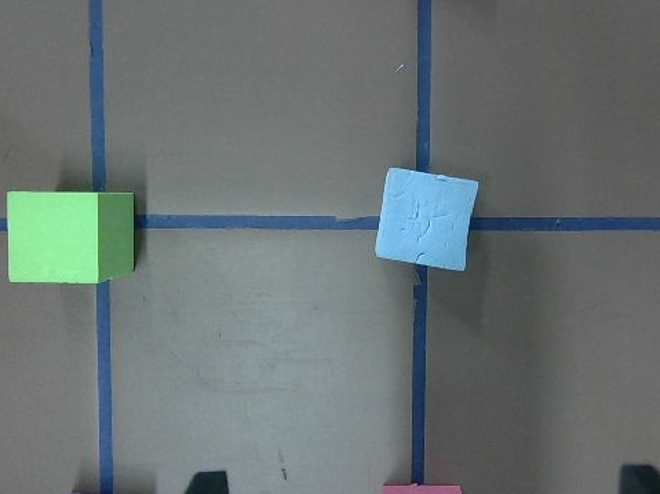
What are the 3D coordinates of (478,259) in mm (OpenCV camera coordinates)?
(111, 9, 471)

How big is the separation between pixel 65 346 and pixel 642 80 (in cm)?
47.5

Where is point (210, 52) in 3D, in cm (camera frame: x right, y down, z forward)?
(-8.7, -14.2, 47.5)

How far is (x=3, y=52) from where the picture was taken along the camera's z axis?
0.486m

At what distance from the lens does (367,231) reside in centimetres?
47.6

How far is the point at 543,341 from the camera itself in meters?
0.472

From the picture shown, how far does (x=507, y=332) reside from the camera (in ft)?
1.552

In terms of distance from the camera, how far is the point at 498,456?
18.94 inches

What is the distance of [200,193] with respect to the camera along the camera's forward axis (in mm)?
483

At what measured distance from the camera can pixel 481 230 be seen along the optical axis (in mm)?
469

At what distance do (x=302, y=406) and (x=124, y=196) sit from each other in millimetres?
204

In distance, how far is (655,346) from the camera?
46.6 cm

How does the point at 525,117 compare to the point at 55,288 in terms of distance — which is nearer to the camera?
the point at 525,117

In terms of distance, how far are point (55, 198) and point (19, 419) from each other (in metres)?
0.192

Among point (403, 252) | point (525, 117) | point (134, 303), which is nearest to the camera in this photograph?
point (403, 252)

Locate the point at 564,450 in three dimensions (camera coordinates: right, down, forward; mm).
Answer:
(179, 156, 477)

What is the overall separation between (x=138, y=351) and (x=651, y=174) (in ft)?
1.335

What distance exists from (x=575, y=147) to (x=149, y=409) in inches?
14.85

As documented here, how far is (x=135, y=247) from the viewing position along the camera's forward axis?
1.606 feet

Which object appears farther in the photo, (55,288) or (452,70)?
(55,288)

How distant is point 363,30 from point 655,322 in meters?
0.308

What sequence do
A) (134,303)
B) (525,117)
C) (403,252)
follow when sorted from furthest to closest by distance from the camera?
(134,303) → (525,117) → (403,252)
